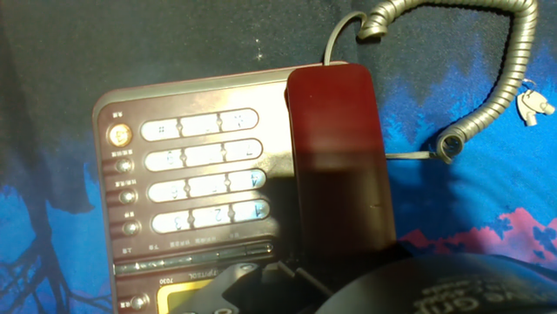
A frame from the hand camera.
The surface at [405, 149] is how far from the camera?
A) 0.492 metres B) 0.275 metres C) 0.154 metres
B)

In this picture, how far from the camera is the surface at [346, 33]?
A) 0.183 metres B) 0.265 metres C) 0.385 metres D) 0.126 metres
B)

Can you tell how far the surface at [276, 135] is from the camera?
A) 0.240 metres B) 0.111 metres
A)

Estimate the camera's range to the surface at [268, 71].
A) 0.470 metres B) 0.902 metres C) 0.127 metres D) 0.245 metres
D)

